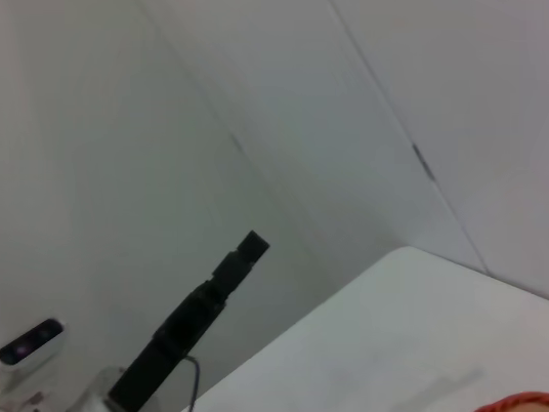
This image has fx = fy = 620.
### Estimate the distance between the camera and the point at (456, 46). [centimetres] Number only.
47.7

### How far are the point at (18, 195) and the point at (60, 172) from each other? [centimetres] Number only.
7.5

### Locate a pale wall and estimate the distance from the camera (centimetres).
(238, 88), 94.2cm

